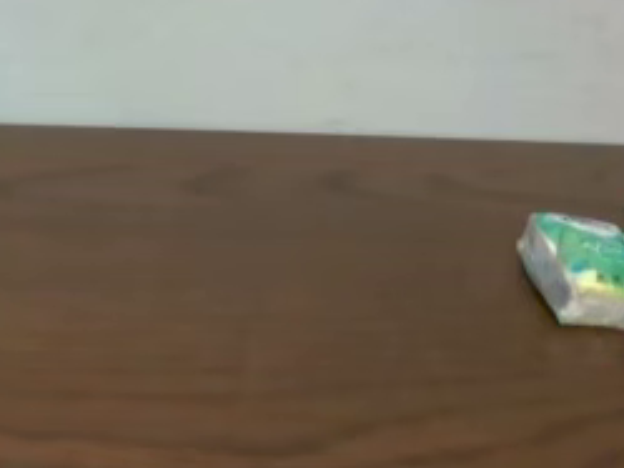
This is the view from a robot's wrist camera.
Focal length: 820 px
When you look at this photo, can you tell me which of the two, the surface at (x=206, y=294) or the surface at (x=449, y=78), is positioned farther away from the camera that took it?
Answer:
The surface at (x=449, y=78), it's more distant.
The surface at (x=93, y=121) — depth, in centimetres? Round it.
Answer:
Close to 61 centimeters.
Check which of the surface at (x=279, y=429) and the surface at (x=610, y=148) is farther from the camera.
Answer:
Farther: the surface at (x=610, y=148)
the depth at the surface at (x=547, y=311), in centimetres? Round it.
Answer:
That's 45 centimeters.
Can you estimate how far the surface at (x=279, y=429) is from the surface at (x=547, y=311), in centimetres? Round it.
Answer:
It's about 18 centimeters.
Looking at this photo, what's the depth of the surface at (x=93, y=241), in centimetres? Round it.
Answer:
About 47 centimeters from the camera.
